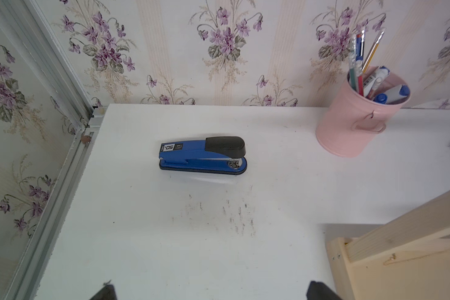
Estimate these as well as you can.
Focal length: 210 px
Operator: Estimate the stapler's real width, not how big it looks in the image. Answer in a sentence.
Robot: The real-world width of the stapler is close to 0.054 m.
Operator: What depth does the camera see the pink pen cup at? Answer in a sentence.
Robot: The distance from the camera to the pink pen cup comes out to 0.319 m.
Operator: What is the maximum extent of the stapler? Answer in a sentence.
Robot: Measured end to end, the stapler is approximately 0.142 m.
